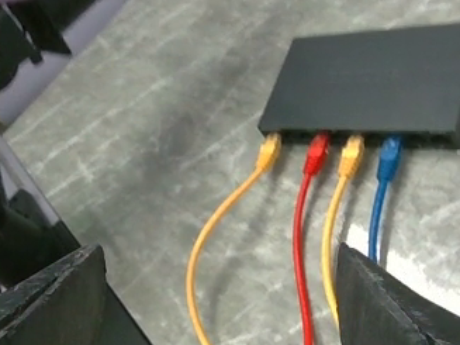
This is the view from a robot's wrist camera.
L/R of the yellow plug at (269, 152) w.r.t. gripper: right
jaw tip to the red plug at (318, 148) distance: 0.288m
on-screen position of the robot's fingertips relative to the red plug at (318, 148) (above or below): below
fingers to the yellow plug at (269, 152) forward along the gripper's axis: 0.230m
